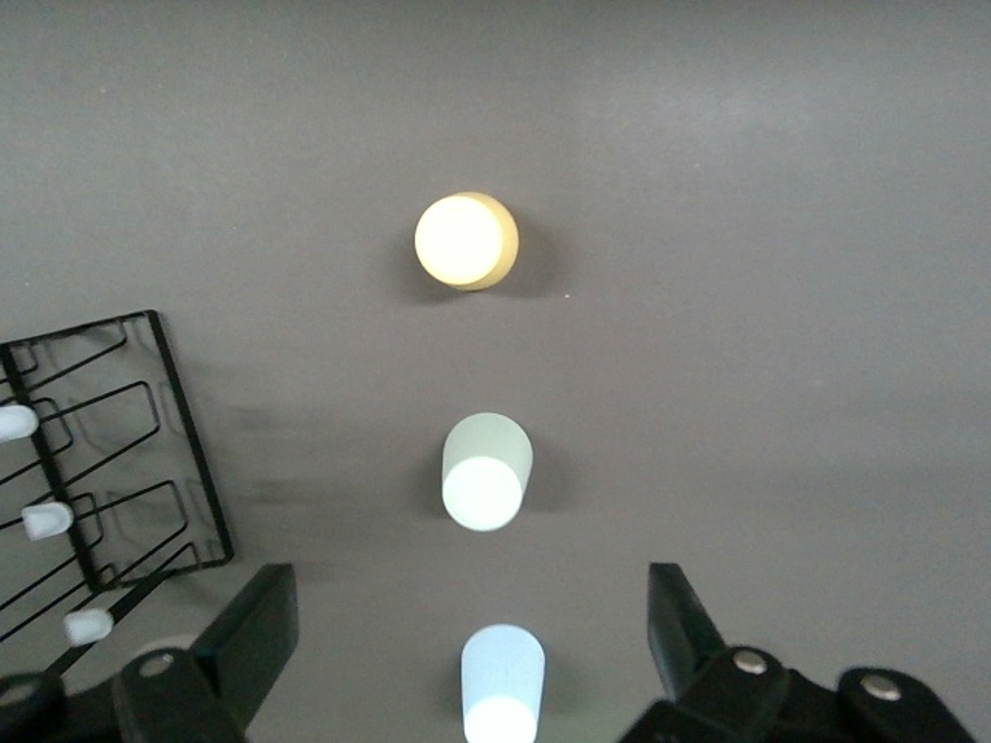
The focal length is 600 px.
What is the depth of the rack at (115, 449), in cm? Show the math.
Actual span: about 23.9 cm
Opposite edges: (50, 334), (121, 618)
Span in the image = sqrt((121 - 50)^2 + (618 - 334)^2) = 293 px
Depth = focal length * actual span / span in the image = 600 * 23.9 / 293 = 48.9 cm
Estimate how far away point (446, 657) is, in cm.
55.0
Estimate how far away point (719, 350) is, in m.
0.488
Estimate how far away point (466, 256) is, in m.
0.394
